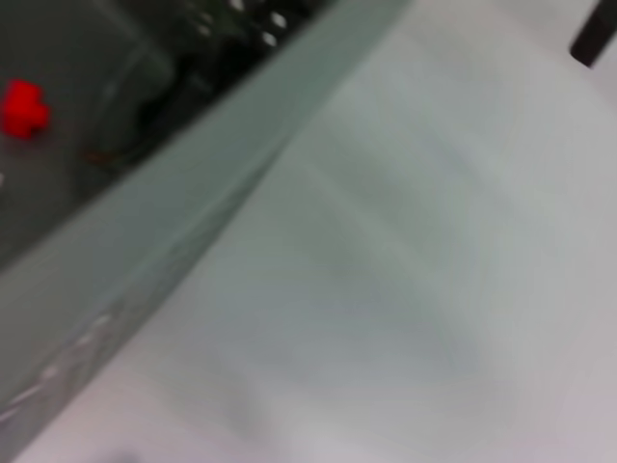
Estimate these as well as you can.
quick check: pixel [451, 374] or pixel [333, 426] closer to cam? Pixel [333, 426]
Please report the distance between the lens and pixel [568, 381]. 0.304 meters
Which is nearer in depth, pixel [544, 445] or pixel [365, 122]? Pixel [544, 445]
